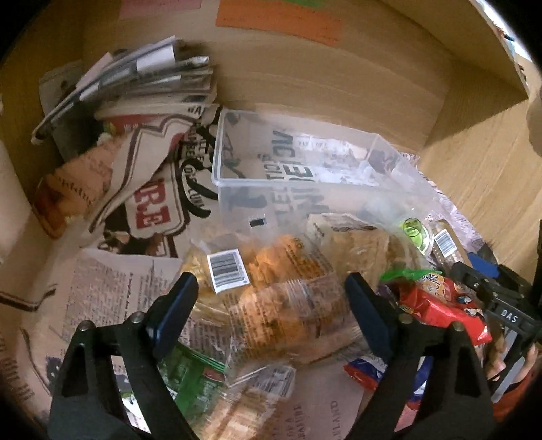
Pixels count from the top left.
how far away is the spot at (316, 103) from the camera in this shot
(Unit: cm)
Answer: The depth is 33.6 centimetres.
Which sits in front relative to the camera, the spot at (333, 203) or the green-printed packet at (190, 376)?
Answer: The green-printed packet at (190, 376) is nearer the lens.
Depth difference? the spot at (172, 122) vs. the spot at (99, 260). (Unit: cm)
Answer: Roughly 6.7 centimetres farther from the camera.
